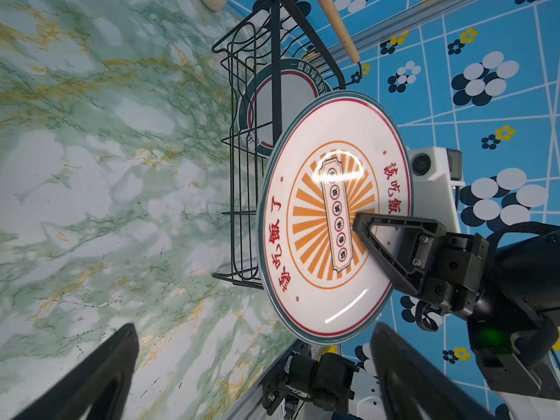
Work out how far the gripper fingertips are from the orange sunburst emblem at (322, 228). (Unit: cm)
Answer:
11 cm.
